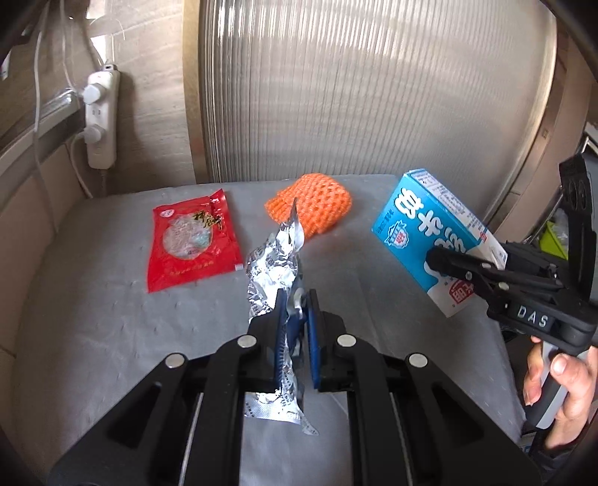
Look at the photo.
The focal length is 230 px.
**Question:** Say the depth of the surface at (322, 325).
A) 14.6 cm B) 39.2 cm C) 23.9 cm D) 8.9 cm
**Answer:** D

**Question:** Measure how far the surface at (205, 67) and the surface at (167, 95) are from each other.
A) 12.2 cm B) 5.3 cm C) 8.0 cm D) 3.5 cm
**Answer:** C

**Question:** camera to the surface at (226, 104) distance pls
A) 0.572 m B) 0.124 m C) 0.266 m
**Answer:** C

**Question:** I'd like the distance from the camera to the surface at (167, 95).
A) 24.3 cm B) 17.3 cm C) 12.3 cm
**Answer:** A

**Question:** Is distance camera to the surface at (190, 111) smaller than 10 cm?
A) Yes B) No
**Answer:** B

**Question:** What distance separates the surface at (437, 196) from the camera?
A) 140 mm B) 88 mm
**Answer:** A

